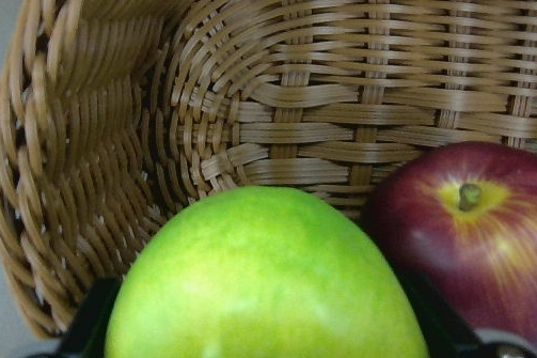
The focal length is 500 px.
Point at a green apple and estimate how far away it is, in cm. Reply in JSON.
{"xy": [261, 277], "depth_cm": 11.7}
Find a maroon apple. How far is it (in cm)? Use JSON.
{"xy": [464, 217], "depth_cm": 15.8}
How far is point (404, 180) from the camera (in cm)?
17.7
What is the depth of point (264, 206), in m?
0.13
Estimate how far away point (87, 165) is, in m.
0.16
